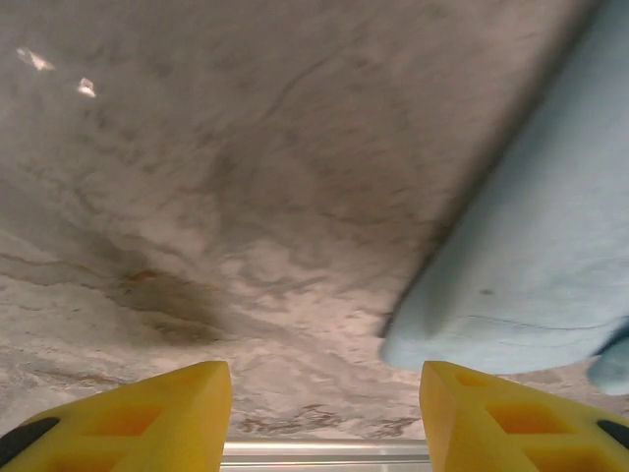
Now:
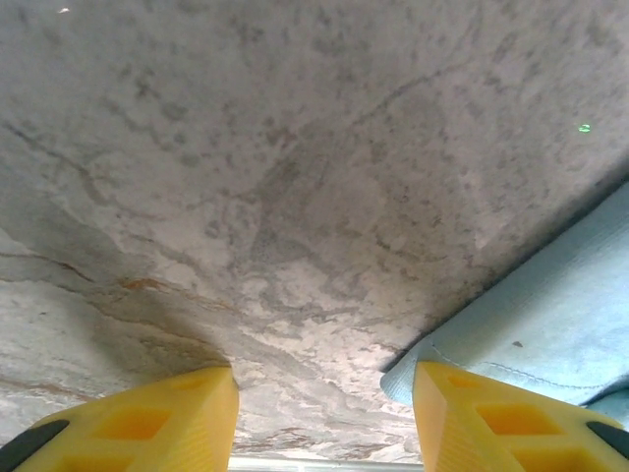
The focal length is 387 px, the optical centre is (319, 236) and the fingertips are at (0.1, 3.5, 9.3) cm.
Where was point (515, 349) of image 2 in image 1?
[486, 298]
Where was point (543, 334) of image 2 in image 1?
[507, 279]
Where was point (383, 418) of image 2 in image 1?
[399, 388]
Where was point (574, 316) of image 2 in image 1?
[530, 255]
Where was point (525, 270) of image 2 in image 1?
[469, 222]
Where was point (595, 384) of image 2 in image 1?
[590, 325]
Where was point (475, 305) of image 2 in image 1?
[436, 260]
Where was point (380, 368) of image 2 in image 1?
[374, 334]
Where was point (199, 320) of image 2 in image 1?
[196, 302]
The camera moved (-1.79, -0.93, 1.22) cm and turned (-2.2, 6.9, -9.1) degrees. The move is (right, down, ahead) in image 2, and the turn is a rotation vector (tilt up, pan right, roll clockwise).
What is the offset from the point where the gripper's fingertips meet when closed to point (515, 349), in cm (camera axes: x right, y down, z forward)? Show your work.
Same point in image 1: (486, 298)
Lens distortion: small
Corrected for the turn = (486, 298) rotated by (2.2, -6.9, 9.1) degrees = (423, 301)
Disparity in x = 423 - 515 = -92 px
Pixels from centre = 423 - 319 = 104 px
Depth = (focal length * move right - pixels from centre * move ahead) / disparity = (387 * (-1.79) - 104 * 1.22) / (-92) = (-692.73 - 126.88) / (-92) = -819.61 / (-92) = 8.9 cm
Right of the camera = (x - centre x) * depth / focal length = (515 - 319) * 8.9 / 387 = 4.5 cm
Down from the camera = (y - centre y) * depth / focal length = (349 - 236) * 8.9 / 387 = 2.6 cm
Offset = (right, down, depth) - fingertips = (4.5, 2.6, 8.9) - (0.1, 3.5, 9.3) = (4.4, -0.9, -0.4) cm
Would the fingertips close on that exact spot? maybe
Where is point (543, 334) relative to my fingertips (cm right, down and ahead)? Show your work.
Same point in image 1: (507, 279)
Lens distortion: small
Corrected for the turn = (507, 279) rotated by (2.2, -6.9, 9.1) degrees = (444, 286)
Disparity in x = 444 - 543 = -99 px
Pixels from centre = 444 - 319 = 125 px
Depth = (focal length * move right - pixels from centre * move ahead) / disparity = (387 * (-1.79) - 125 * 1.22) / (-99) = (-692.73 - 152.5) / (-99) = -845.23 / (-99) = 8.5 cm
Right of the camera = (x - centre x) * depth / focal length = (543 - 319) * 8.5 / 387 = 4.9 cm
Down from the camera = (y - centre y) * depth / focal length = (334 - 236) * 8.5 / 387 = 2.2 cm
Offset = (right, down, depth) - fingertips = (4.9, 2.2, 8.5) - (0.1, 3.5, 9.3) = (4.8, -1.3, -0.8) cm
Would the fingertips close on that exact spot? maybe
